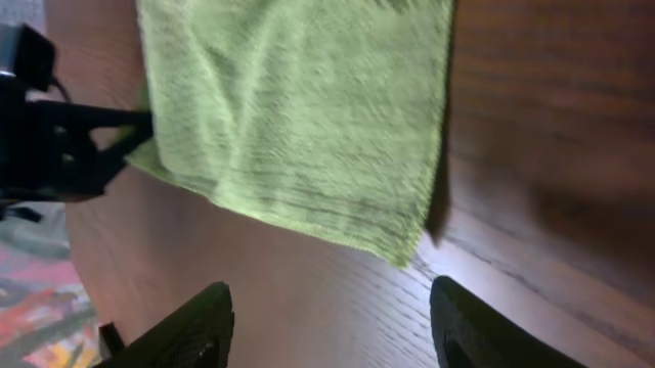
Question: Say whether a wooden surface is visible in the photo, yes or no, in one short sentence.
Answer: Yes, a wooden surface is visible.

Question: What's the spatial distance between the spot at pixel (504, 225) and the spot at pixel (353, 55) in m?
Answer: ~0.092 m

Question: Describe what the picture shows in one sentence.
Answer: A green cloth lies on a brown wooden surface, with dark gripper fingers at the bottom edge, another black mechanical part at the left, and a blurry multicoloured area in the lower left corner.

Question: Estimate the real-world distance between the point seen at (297, 102) and the spot at pixel (243, 20). [m]
Answer: That's roughly 0.055 m.

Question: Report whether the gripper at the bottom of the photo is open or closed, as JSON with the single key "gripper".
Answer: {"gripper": "open"}

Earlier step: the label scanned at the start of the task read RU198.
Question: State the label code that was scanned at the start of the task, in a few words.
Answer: The code was RU198.

